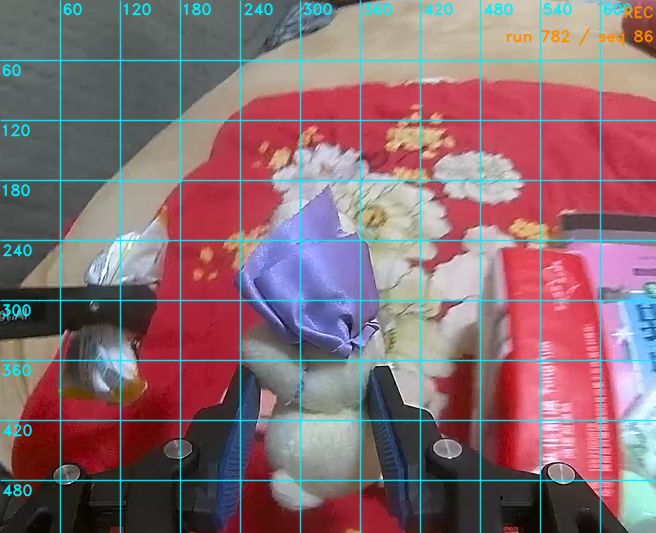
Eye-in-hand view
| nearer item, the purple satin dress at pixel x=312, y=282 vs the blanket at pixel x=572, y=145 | the purple satin dress |
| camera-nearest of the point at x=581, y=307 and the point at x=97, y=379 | the point at x=97, y=379 |
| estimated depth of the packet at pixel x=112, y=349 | 16 cm |
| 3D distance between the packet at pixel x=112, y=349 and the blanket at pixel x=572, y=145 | 55 cm |
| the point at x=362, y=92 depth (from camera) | 63 cm |
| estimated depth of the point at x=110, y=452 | 27 cm |
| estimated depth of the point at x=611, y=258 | 29 cm |
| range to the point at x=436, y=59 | 74 cm |
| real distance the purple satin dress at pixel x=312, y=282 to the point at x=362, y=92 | 61 cm |
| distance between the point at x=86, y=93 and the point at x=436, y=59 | 77 cm |
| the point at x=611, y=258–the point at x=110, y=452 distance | 50 cm |
